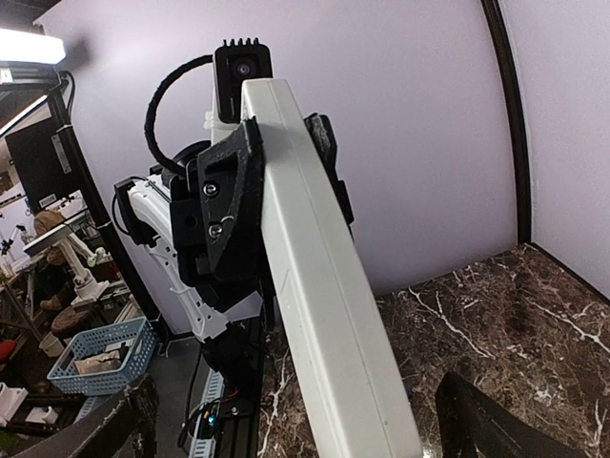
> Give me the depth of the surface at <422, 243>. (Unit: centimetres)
Roughly 74.7 centimetres
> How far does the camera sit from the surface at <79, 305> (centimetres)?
Roughly 117.5 centimetres
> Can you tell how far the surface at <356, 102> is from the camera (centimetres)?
Roughly 62.8 centimetres
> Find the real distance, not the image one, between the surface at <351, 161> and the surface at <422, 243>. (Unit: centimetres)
Roughly 26.9 centimetres
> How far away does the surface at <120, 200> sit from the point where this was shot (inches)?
Roughly 16.7 inches
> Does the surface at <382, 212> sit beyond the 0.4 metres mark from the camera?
Yes
